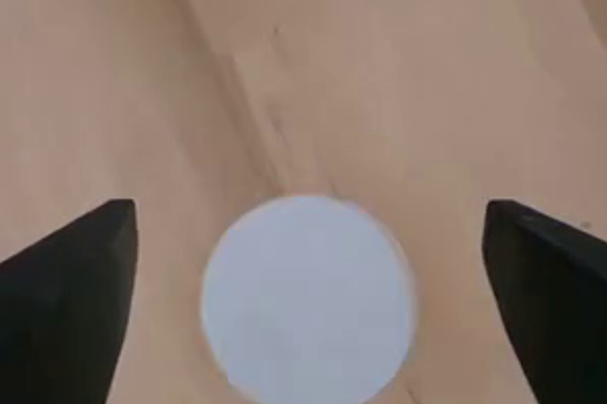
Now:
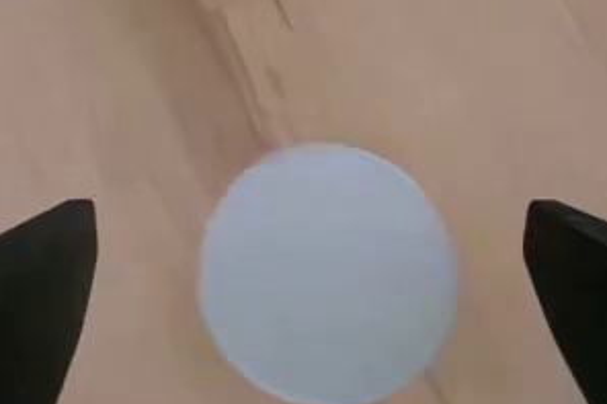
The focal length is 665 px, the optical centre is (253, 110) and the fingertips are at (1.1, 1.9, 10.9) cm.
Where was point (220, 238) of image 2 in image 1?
[221, 266]
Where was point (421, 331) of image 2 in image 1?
[385, 353]
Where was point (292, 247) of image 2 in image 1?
[281, 284]
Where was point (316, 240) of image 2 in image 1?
[302, 279]
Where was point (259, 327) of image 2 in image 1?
[252, 349]
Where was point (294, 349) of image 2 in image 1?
[280, 368]
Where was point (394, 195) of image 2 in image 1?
[367, 241]
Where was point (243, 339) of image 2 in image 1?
[238, 359]
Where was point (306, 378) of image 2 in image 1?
[289, 392]
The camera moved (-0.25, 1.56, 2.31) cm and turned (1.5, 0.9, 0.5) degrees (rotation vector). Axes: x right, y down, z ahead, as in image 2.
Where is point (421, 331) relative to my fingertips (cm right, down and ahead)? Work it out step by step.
In image 1: (385, 353)
Lens distortion: small
Corrected for the turn = (385, 353) rotated by (-1.5, -0.9, -0.5) degrees = (378, 371)
Disparity in x = 378 - 421 = -43 px
Pixels from centre = 378 - 253 = 125 px
Depth = (focal length * move right - pixels from centre * move ahead) / disparity = (665 * (-0.25) - 125 * 2.31) / (-43) = (-166.25 - 288.75) / (-43) = -455 / (-43) = 10.6 cm
Right of the camera = (x - centre x) * depth / focal length = (421 - 253) * 10.6 / 665 = 2.7 cm
Down from the camera = (y - centre y) * depth / focal length = (331 - 110) * 10.6 / 665 = 3.5 cm
From the fingertips = (right, down, depth) - fingertips = (2.7, 3.5, 10.6) - (1.1, 1.9, 10.9) = (1.6, 1.6, -0.3) cm
Would the fingertips close on that exact spot? maybe
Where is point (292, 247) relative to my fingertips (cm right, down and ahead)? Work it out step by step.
In image 1: (281, 284)
Lens distortion: small
Corrected for the turn = (281, 284) rotated by (-1.5, -0.9, -0.5) degrees = (272, 302)
Disparity in y = 302 - 247 = 55 px
Pixels from centre = 302 - 110 = 192 px
Depth = (focal length * move down - pixels from centre * move ahead) / disparity = (665 * 1.56 - 192 * 2.31) / 55 = (1037.4 - 443.52) / 55 = 593.88 / 55 = 10.8 cm
Right of the camera = (x - centre x) * depth / focal length = (292 - 253) * 10.8 / 665 = 0.6 cm
Down from the camera = (y - centre y) * depth / focal length = (247 - 110) * 10.8 / 665 = 2.2 cm
From the fingertips = (right, down, depth) - fingertips = (0.6, 2.2, 10.8) - (1.1, 1.9, 10.9) = (-0.5, 0.3, -0.1) cm
Would the fingertips close on that exact spot? yes
